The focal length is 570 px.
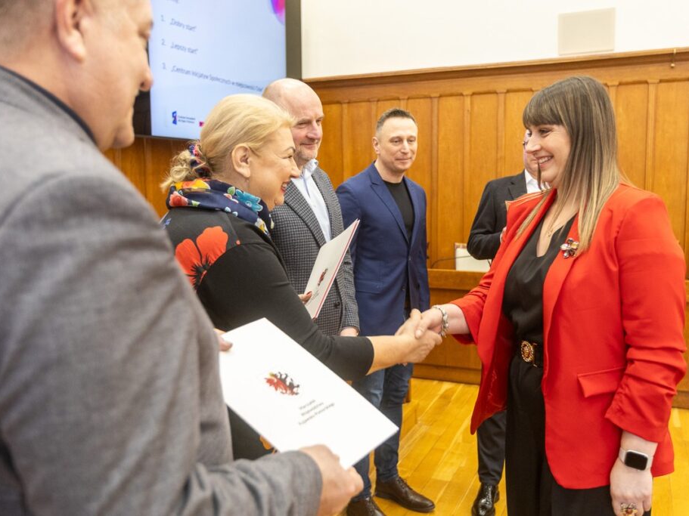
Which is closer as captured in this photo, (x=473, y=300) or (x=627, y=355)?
(x=627, y=355)

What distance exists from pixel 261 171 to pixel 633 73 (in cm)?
423

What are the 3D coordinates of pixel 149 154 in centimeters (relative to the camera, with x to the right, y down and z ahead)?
(-124, -66, 366)

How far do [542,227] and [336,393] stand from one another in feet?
3.30

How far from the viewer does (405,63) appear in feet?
18.0

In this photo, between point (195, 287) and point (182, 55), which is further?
point (182, 55)

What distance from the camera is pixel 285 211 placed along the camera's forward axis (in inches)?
84.7

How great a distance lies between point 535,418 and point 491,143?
3.89 m

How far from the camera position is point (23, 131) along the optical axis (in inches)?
22.4

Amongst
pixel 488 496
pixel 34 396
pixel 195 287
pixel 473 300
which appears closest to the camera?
pixel 34 396

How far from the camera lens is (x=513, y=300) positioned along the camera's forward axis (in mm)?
1699

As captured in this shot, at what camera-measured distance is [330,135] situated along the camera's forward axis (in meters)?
5.74

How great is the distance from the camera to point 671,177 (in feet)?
15.2

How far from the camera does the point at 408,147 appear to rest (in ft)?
10.7

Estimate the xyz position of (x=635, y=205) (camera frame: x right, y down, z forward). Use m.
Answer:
(0.73, -0.13, 1.41)

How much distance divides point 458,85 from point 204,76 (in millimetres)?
2442

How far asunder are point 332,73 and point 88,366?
5.60 meters

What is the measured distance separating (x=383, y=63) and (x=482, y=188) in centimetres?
158

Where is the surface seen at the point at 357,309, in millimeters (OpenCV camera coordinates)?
(65, 256, 2839)

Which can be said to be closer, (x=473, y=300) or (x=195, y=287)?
(x=195, y=287)

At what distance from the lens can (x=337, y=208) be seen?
8.54 ft

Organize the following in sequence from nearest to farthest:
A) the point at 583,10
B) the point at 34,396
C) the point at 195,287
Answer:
1. the point at 34,396
2. the point at 195,287
3. the point at 583,10

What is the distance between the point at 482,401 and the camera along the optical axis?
5.98ft
